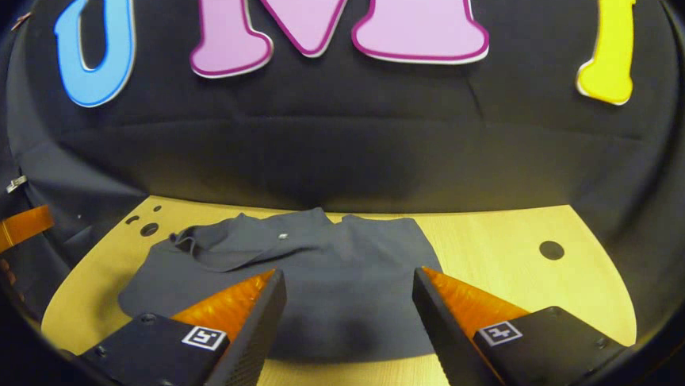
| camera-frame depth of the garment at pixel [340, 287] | 0.338 m |
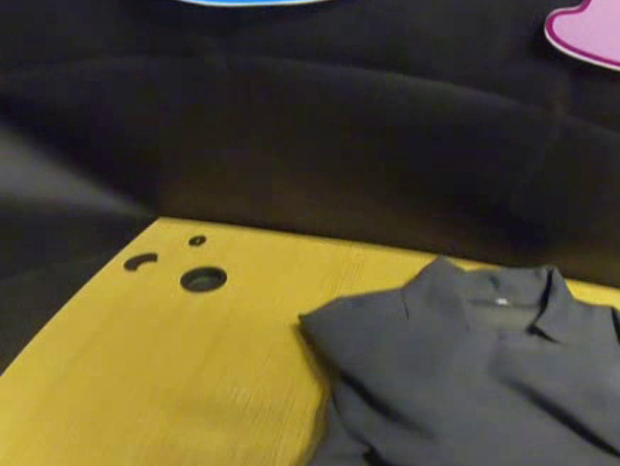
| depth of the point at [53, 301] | 0.628 m |
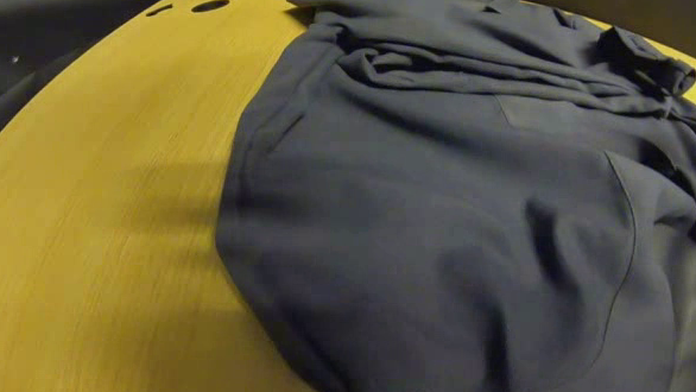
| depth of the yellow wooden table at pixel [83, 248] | 0.186 m |
